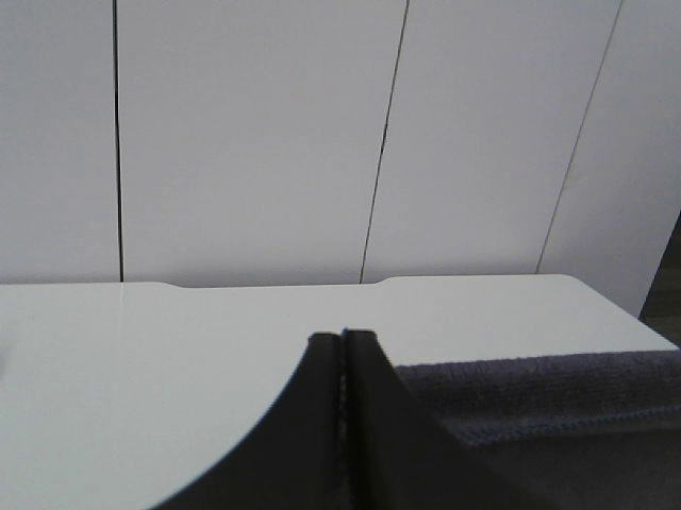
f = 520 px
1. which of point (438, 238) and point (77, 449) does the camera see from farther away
point (438, 238)
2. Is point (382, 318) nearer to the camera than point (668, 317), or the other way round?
point (382, 318)
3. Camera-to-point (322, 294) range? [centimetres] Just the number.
79.3
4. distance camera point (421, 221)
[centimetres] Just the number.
81.6
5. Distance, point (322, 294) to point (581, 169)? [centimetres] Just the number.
46.5
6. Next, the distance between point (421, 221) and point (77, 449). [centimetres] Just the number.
54.0
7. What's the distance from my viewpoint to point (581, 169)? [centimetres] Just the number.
85.6
